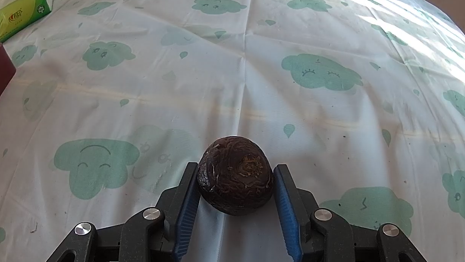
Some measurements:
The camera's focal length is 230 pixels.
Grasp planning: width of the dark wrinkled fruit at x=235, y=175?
about 0.036 meters

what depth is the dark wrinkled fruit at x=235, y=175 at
about 0.103 meters

